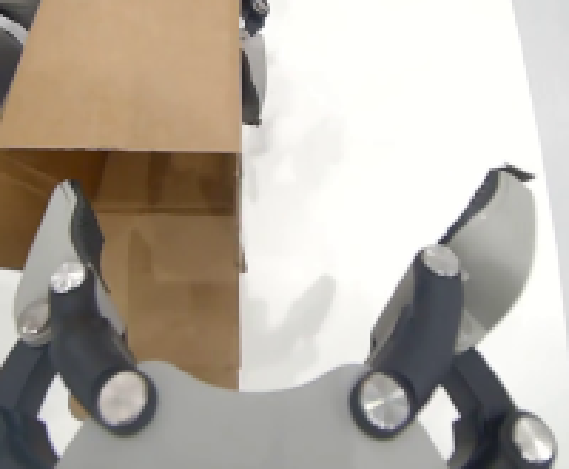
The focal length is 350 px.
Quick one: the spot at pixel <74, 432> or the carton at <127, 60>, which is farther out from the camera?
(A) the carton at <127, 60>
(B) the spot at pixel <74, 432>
(B) the spot at pixel <74, 432>
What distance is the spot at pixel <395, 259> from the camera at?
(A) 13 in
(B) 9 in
(A) 13 in
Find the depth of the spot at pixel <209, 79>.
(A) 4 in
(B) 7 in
(A) 4 in
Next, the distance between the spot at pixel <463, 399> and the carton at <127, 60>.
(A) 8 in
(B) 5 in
(B) 5 in
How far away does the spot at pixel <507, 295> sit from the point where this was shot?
3 in.
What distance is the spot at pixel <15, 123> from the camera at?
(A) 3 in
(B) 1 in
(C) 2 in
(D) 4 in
(D) 4 in
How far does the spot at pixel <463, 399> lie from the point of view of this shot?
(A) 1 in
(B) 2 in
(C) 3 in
(C) 3 in
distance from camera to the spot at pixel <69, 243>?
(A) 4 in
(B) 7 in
(A) 4 in
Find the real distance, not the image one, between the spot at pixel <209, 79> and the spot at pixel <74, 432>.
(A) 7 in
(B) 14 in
(B) 14 in
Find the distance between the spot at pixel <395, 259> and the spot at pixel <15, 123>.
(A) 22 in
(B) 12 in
(B) 12 in
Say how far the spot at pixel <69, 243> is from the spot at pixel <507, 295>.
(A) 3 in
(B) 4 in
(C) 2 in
(B) 4 in
